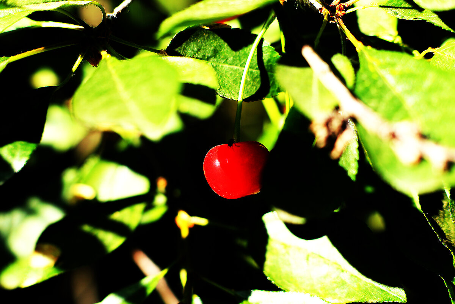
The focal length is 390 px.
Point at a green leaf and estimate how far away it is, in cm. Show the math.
Location: (230, 59)
Edges: (179, 33), (280, 89)
Size in the image = √((280 − 179)² + (89 − 33)²) = 115 px
True size ≈ 3.4 cm
Depth = focal length × true size / size in the image = 390 × 3.4 / 115 = 11.5 cm
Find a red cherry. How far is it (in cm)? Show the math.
Location: (236, 168)
Edges: (207, 181), (268, 154)
Size in the image = √((268 − 207)² + (181 − 154)²) = 67 px
True size ≈ 2.0 cm
Depth = focal length × true size / size in the image = 390 × 2.0 / 67 = 11.6 cm
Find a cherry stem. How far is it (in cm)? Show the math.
Location: (245, 75)
Edges: (234, 140), (272, 11)
Size in the image = √((272 − 234)² + (140 − 11)²) = 134 px
True size ≈ 3.8 cm
Depth = focal length × true size / size in the image = 390 × 3.8 / 134 = 11.1 cm
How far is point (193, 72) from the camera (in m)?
0.109
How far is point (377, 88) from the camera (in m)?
0.080
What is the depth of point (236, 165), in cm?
11.4
